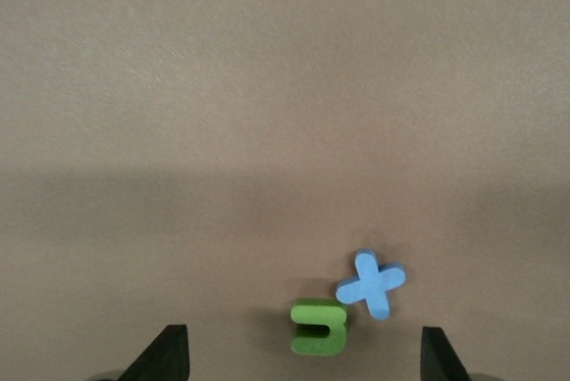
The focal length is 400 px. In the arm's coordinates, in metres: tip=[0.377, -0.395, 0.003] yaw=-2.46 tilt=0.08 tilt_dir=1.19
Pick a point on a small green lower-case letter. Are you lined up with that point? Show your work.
Small green lower-case letter: pixel (320, 335)
Spot straight below the gripper: (306, 343)
Error right in the image ≈ 0.006 m
Error up in the image ≈ 0.003 m
Image right, in the arm's axes = (cos(yaw), sin(yaw)) = (cos(-2.46), sin(-2.46)) = (-0.777, -0.630)
Image up, in the arm's axes = (-sin(yaw), cos(yaw)) = (0.630, -0.777)
Move = error right × image right + error up × image up = 0.006 × (-0.777, -0.630) + 0.003 × (0.630, -0.777) = (-0.003, -0.006) m
Goal = tip + move = (0.377, -0.395) + (-0.003, -0.006) = (0.374, -0.401) m
Distance to move = √((-0.003)² + (-0.006)²) = 0.007 m
Lined up (within 0.02 m)? 0.007 < 0.02, so yes
